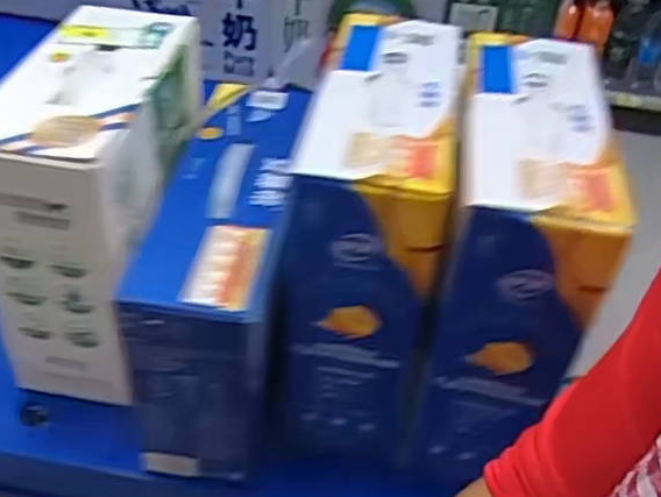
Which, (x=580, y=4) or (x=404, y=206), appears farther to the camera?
(x=580, y=4)

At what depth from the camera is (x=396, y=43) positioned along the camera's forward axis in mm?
618

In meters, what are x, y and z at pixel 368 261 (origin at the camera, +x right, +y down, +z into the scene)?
(0.027, 0.009, 0.520)

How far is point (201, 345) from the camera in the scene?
0.534m

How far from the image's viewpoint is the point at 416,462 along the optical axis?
64.6cm

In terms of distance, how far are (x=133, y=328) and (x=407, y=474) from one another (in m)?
0.287

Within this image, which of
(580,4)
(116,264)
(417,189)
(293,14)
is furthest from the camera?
(580,4)

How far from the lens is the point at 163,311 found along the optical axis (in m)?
0.519

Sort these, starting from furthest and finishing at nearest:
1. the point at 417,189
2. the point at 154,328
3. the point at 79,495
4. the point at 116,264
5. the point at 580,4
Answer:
the point at 580,4, the point at 79,495, the point at 116,264, the point at 154,328, the point at 417,189

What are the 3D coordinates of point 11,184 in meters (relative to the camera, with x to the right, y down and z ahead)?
(-0.241, -0.048, 0.544)

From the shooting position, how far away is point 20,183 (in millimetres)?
543

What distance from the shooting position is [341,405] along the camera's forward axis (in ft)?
2.080

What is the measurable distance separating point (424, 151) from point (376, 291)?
108 millimetres

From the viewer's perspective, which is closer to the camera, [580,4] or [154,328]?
[154,328]

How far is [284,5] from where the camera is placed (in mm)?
1045

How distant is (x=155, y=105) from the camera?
624 mm

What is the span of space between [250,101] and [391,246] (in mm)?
284

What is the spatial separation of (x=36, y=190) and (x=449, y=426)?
15.00 inches

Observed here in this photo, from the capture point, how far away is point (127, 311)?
52.2cm

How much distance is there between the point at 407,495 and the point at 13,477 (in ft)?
1.236

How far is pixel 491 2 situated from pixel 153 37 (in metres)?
0.490

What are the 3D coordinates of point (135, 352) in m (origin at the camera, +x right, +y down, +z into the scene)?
(-0.149, 0.079, 0.552)

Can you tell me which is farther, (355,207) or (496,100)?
(496,100)
